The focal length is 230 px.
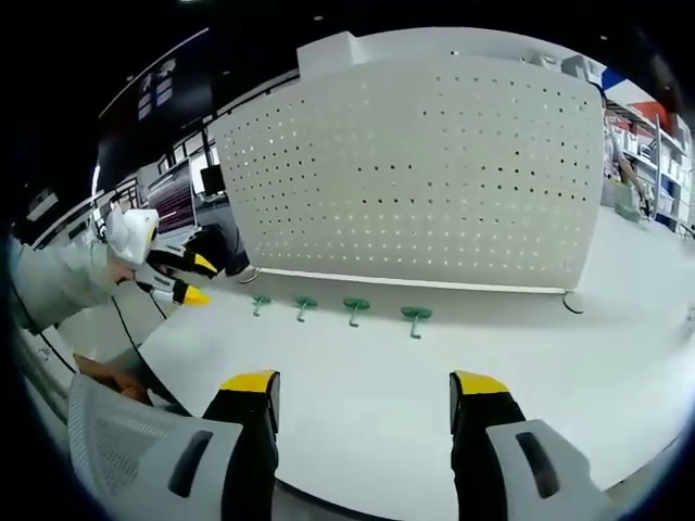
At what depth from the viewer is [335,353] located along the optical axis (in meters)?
0.294

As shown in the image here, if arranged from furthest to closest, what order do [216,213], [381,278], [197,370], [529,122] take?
[216,213], [381,278], [197,370], [529,122]

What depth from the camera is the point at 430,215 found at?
326 millimetres

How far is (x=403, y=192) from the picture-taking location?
1.056 ft

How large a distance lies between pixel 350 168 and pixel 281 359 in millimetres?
298

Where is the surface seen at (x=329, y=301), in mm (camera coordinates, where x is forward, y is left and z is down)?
(395, 54, 60)

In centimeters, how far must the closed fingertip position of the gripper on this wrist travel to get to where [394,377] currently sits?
14.7

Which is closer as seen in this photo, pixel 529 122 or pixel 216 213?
pixel 529 122

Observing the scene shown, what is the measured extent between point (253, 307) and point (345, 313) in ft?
0.619

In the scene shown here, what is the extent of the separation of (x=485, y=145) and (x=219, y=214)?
2.725 metres

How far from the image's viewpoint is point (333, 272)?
0.449 m

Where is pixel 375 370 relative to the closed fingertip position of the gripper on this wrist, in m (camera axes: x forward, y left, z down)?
(0.135, -0.006, 0.072)

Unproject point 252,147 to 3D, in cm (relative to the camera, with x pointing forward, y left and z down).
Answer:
(35.7, 20.5, -22.7)

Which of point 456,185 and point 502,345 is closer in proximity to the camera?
point 502,345

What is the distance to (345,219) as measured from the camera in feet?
1.241

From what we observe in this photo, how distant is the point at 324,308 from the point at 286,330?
0.074 metres

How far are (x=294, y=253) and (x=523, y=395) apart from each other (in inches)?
18.02

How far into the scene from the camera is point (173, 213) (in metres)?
0.586

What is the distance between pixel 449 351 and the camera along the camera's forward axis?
268mm

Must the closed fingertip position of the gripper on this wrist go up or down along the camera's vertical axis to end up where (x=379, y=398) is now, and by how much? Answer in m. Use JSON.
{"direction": "down", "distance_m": 0.093}

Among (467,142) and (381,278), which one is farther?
(381,278)

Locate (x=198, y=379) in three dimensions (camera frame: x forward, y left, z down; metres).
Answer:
(0.258, 0.252, 0.174)

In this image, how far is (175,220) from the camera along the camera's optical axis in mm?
592

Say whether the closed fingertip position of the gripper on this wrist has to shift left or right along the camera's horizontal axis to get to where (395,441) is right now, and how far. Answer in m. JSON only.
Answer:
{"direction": "right", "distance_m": 0.024}

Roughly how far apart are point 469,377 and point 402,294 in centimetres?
29.5

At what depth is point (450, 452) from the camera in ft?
0.512

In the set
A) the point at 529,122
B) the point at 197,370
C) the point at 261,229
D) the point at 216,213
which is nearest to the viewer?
the point at 529,122
